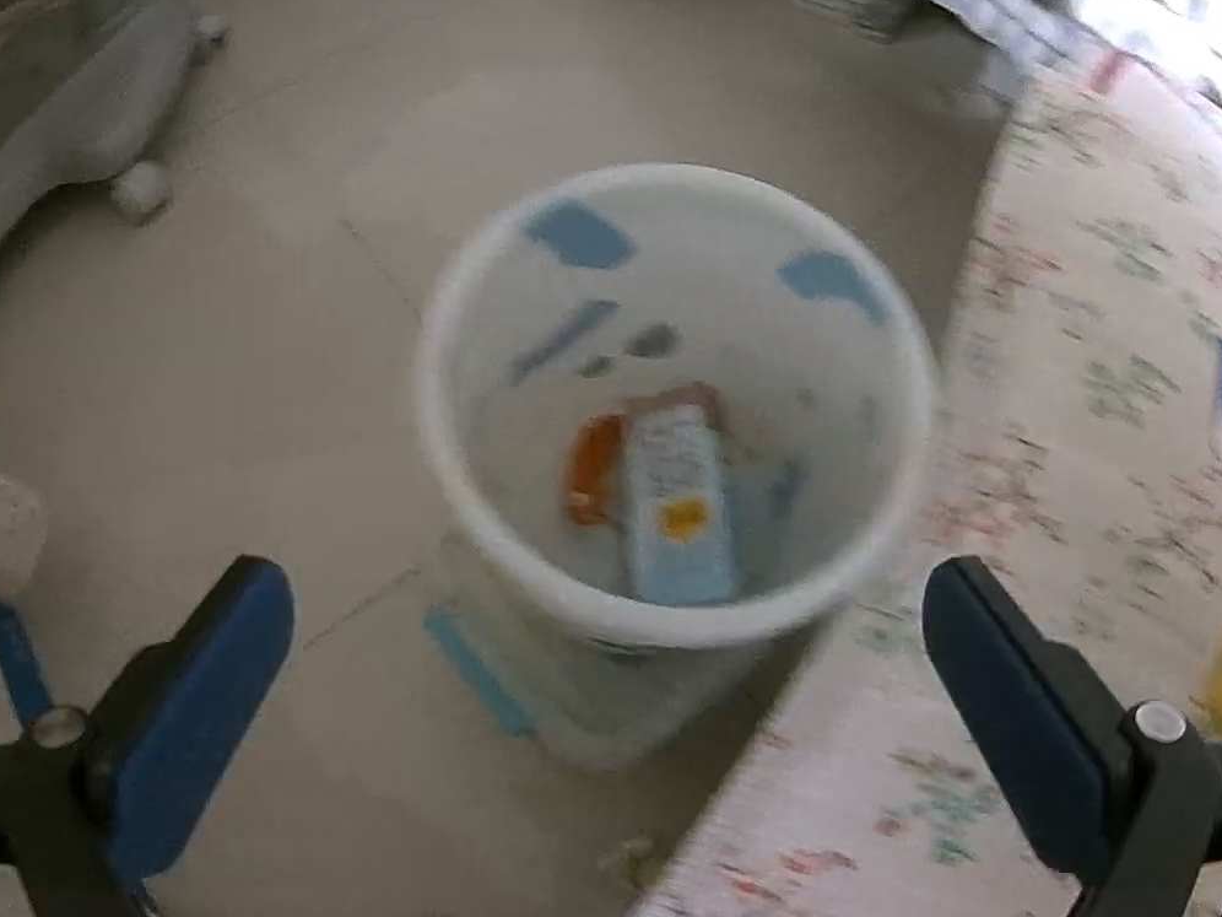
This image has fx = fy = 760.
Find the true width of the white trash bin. 180mm
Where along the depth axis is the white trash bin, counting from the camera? 358mm
